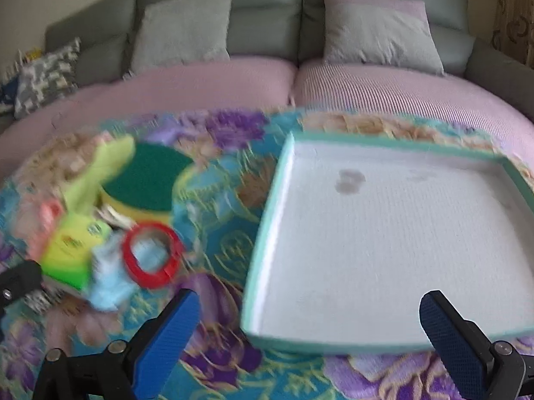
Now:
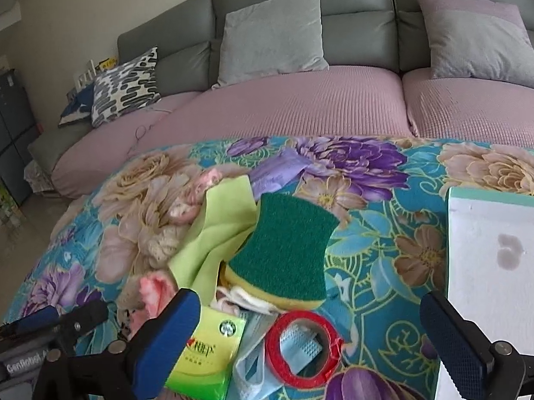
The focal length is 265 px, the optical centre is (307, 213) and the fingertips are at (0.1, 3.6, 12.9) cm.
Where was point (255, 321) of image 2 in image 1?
[120, 233]
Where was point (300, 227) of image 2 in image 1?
[161, 163]
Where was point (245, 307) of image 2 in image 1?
[113, 224]
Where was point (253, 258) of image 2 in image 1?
[120, 181]
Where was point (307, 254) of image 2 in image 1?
[161, 180]
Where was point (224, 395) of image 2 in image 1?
[87, 282]
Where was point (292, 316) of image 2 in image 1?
[144, 225]
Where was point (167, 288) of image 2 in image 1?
[59, 211]
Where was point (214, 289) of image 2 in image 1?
[92, 209]
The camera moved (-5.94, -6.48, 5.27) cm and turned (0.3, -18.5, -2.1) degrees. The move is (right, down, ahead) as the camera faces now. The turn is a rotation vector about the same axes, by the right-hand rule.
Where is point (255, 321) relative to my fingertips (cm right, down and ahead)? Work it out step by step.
Match in image 1: (120, 233)
Lens distortion: large, but it has little effect on this depth
Corrected for the turn = (120, 233) rotated by (-0.3, 18.5, 2.1) degrees = (227, 227)
Disparity in y = 227 - 321 = -94 px
Pixels from centre = 227 - 213 = 14 px
Depth = (focal length × move down - pixels from centre × move ahead) / disparity = (265 × (-6.48) - 14 × 5.27) / (-94) = (-1717.2 - 73.78) / (-94) = -1790.98 / (-94) = 19.1 cm
Right of the camera ≈ -4.0 cm
Down from the camera ≈ 8.3 cm
From the fingertips = (right, down, depth) - fingertips = (-4.0, 8.3, 19.1) - (0.1, 3.6, 12.9) = (-4.1, 4.7, 6.2) cm
Would closing now pinch that exact spot? no
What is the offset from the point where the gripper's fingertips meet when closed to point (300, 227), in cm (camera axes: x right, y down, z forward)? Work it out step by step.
Match in image 1: (161, 163)
Lens distortion: too large to triangulate
Depth by eye ≈ 22.0 cm
Right of the camera = (x - centre x) × depth / focal length = (300 - 307) × 22.0 / 265 = -0.6 cm
Down from the camera = (y - centre y) × depth / focal length = (227 - 213) × 22.0 / 265 = 1.2 cm
From the fingertips = (right, down, depth) - fingertips = (-0.6, 1.2, 22.0) - (0.1, 3.6, 12.9) = (-0.7, -2.4, 9.1) cm
Would closing now pinch that exact spot? no
